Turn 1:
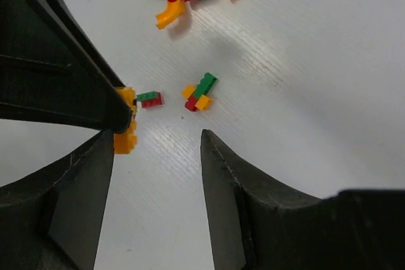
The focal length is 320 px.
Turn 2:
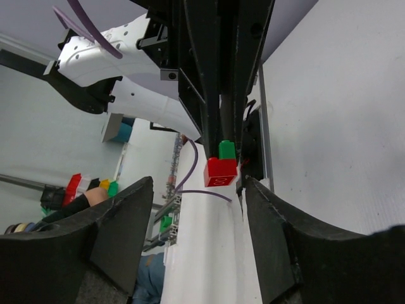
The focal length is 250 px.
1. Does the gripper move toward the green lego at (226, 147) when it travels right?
Yep.
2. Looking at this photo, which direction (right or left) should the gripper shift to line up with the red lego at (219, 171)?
Right.
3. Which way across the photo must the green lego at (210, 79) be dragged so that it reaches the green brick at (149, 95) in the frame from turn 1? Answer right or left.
Left.
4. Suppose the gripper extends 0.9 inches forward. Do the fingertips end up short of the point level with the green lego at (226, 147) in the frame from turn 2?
Nope.
